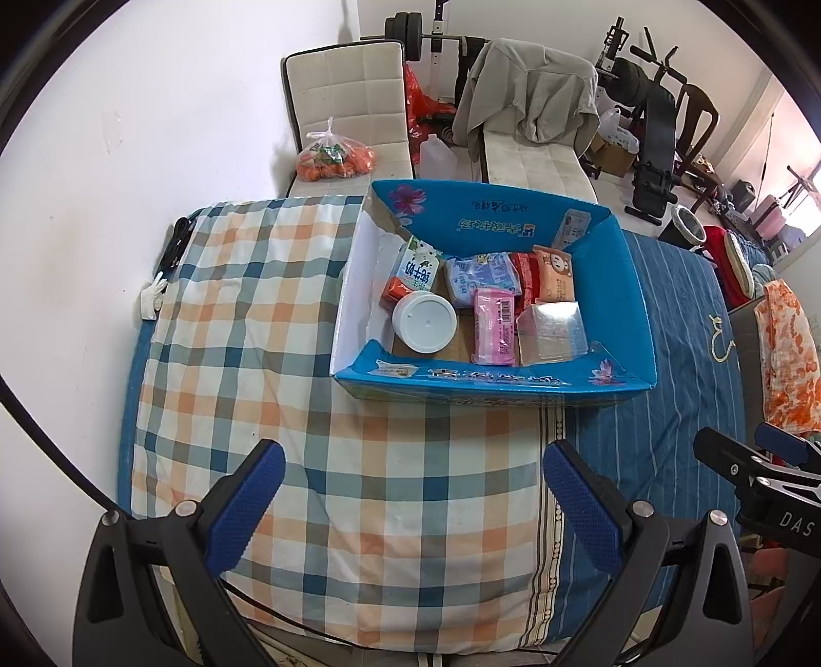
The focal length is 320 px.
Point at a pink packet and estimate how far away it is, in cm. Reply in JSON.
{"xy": [494, 304], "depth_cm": 36.6}
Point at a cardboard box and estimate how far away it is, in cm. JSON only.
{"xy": [463, 218], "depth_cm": 37.5}
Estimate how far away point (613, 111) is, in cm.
113.4
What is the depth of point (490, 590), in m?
0.28
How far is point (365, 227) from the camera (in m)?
0.34
